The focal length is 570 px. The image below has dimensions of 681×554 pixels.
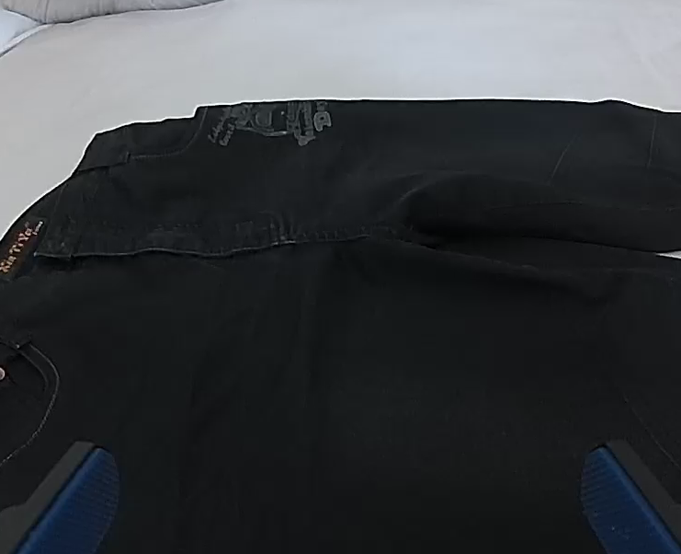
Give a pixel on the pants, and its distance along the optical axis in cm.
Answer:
(392, 379), 26.4 cm

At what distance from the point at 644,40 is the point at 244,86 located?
52.3 centimetres

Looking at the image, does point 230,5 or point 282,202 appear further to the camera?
point 230,5

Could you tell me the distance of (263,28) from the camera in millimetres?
763

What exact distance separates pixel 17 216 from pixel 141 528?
34.3 centimetres

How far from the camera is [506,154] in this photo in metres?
0.396

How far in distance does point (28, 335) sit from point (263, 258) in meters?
0.151

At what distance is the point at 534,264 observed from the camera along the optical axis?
0.305m

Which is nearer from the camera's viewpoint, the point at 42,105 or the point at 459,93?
the point at 459,93

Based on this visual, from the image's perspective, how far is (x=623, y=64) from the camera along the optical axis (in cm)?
56.7

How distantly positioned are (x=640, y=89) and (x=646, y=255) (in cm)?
30.8

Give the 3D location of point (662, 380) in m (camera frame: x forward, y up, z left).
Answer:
(0.242, -0.051, -0.158)

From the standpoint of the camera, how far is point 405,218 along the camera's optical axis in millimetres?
342

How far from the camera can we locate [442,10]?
29.96 inches

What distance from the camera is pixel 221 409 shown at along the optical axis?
25.7 cm

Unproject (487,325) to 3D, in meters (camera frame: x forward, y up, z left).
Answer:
(0.279, -0.025, -0.075)

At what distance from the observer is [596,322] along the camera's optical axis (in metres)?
0.271

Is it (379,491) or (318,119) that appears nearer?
(379,491)
